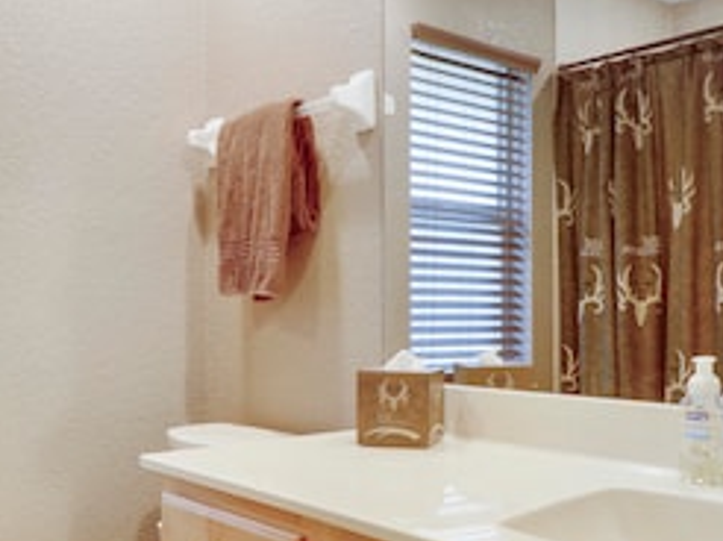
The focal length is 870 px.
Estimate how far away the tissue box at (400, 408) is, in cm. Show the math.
Opposite edges: (355, 408), (444, 408)
Actual size ≈ 17.9 cm
Apparent size = 444 - 355 = 89 px
Distance from the camera = focal length × actual size / apparent size = 870 × 17.9 / 89 = 175.0 cm
